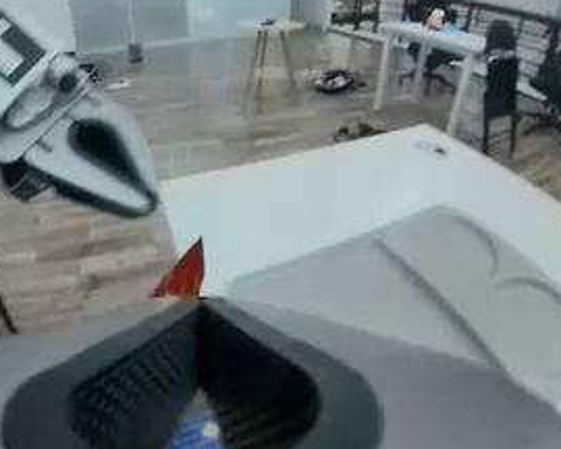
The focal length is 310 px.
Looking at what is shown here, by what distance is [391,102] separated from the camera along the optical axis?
2861mm

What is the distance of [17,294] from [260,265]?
1.265 m

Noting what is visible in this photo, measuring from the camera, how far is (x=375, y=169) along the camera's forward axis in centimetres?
53.2

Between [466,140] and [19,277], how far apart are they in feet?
9.798

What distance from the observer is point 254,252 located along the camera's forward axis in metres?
0.376

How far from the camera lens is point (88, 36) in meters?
4.086

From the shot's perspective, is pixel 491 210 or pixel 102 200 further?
pixel 491 210

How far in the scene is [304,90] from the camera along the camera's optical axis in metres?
3.008

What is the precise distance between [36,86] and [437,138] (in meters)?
0.688

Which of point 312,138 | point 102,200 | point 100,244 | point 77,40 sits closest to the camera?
point 102,200

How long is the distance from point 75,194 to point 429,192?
481 mm

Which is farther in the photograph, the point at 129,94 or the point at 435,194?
the point at 129,94

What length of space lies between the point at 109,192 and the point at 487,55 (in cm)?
225.3

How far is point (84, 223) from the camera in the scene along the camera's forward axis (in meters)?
1.399

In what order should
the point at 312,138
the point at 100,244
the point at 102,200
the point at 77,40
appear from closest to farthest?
the point at 102,200, the point at 100,244, the point at 312,138, the point at 77,40

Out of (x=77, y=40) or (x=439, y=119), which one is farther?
(x=77, y=40)

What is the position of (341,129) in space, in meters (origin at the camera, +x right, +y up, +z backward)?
(0.482, 0.697, -2.343)

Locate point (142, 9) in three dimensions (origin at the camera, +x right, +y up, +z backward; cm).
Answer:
(-226.1, 362.2, -414.2)

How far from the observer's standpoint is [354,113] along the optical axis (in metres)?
2.639

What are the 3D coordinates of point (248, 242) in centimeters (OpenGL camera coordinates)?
(-3.8, -2.2, -38.8)

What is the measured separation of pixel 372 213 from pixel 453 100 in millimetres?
3369

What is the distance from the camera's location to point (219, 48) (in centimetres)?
430.1

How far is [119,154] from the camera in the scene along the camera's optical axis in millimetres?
223
